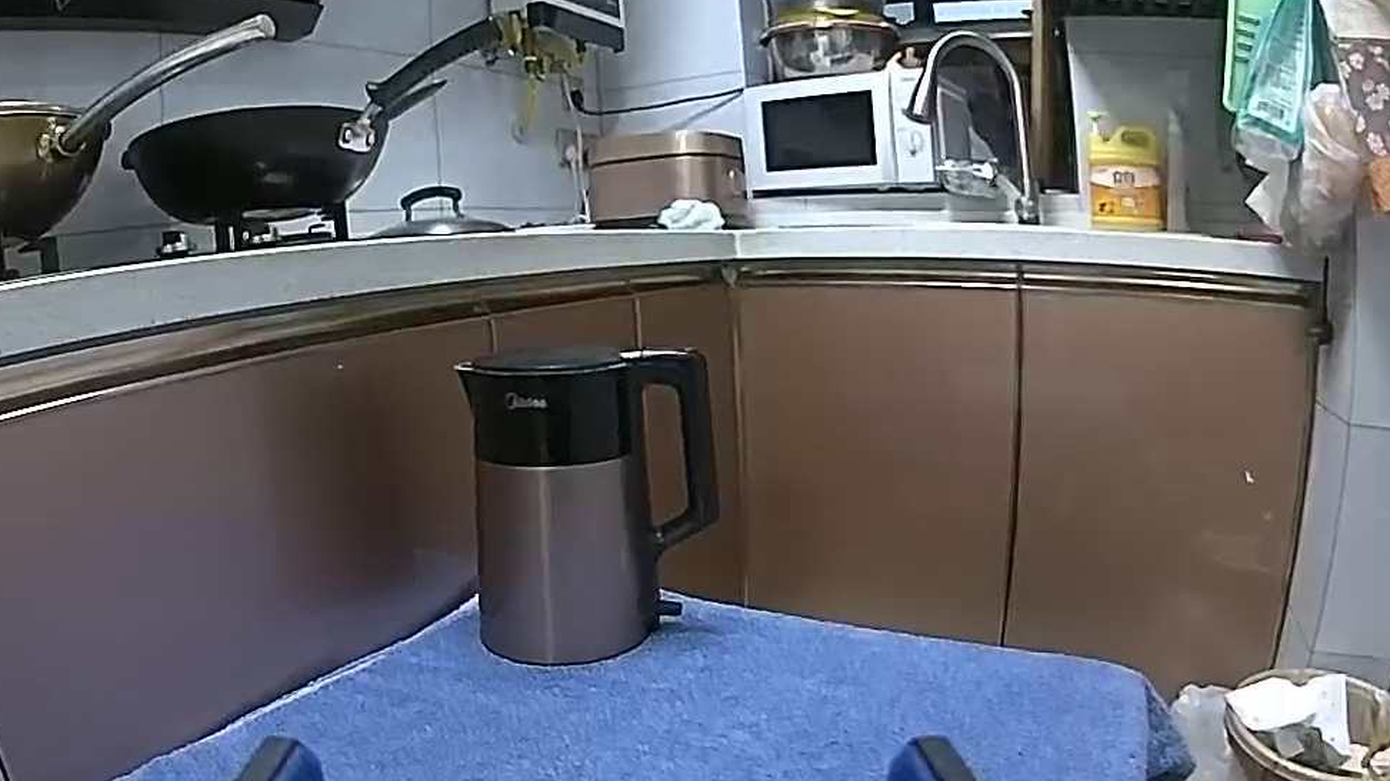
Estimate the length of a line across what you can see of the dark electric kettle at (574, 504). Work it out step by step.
Physical span ≈ 19.2 cm
Endpoints: (477, 513), (716, 492)
Span in pixels = √((716 − 477)² + (513 − 492)²) = 240 px
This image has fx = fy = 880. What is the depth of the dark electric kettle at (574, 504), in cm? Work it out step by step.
Distance from the camera = focal length × physical span ÷ span in pixels = 880 × 19.2 ÷ 240 = 70.4 cm
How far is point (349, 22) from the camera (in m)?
1.300
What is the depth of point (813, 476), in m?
1.360
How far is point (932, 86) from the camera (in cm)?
132.5
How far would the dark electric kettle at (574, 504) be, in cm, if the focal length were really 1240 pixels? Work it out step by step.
Distance from the camera = focal length × physical span ÷ span in pixels = 1240 × 19.2 ÷ 240 = 99.2 cm
